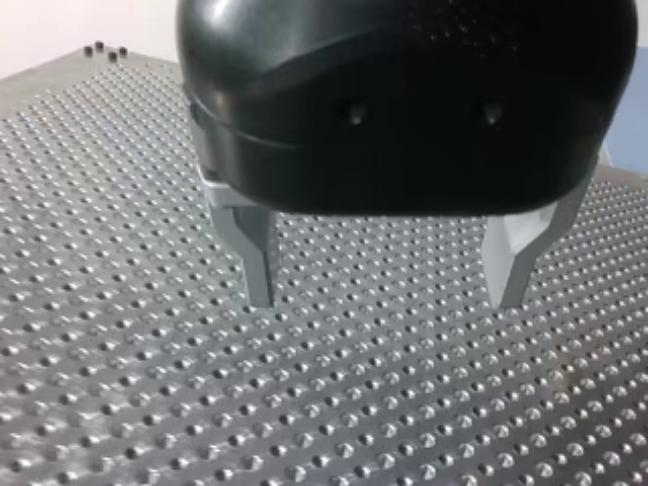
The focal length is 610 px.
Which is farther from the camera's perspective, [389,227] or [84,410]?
[389,227]

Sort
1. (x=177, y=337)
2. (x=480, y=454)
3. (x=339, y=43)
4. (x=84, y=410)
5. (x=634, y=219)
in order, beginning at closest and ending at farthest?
(x=339, y=43) < (x=84, y=410) < (x=480, y=454) < (x=177, y=337) < (x=634, y=219)

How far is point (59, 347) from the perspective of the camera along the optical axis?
0.314 metres

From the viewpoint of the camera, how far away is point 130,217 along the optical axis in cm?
43.8

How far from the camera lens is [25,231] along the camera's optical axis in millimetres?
398

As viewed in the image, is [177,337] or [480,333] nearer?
[177,337]

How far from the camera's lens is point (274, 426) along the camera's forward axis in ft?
0.966

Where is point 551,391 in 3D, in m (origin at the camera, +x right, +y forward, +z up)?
(0.133, 0.356, -0.087)

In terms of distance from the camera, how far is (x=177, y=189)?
0.490m

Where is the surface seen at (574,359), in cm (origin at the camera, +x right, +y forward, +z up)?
(16.0, 38.9, -7.5)

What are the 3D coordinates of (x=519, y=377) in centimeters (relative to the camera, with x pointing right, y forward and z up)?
(11.6, 36.1, -8.0)

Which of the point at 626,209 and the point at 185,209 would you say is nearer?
the point at 185,209

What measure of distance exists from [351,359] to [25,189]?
267mm

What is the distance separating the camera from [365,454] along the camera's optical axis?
0.951 feet

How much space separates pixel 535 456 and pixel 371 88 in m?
0.285

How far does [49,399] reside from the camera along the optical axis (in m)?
0.284

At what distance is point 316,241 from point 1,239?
207mm

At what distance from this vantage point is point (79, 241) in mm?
399

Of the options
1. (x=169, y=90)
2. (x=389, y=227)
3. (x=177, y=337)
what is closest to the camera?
(x=177, y=337)

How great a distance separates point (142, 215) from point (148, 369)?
0.526ft

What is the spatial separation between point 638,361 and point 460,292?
0.407 feet

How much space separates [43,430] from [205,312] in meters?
0.112

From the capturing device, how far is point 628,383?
381mm
